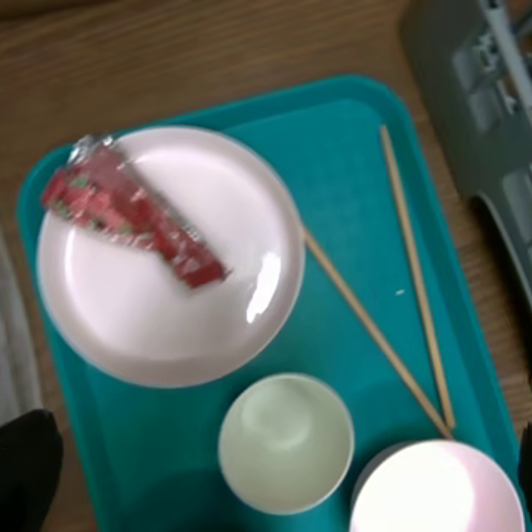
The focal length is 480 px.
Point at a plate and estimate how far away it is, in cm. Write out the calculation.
Position in the image: (164, 334)
Edge pixels: (82, 357), (267, 164)
Apparent size = √((267 − 82)² + (357 − 164)²) = 267 px
Actual size ≈ 18.8 cm
Depth = focal length × actual size ÷ apparent size = 480 × 18.8 ÷ 267 = 33.8 cm
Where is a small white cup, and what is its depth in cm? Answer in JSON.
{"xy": [285, 436], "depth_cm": 35.0}
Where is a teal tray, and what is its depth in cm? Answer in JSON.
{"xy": [309, 124], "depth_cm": 37.7}
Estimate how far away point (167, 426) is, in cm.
34.7
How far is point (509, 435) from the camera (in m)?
0.356
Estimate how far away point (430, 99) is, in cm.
38.4
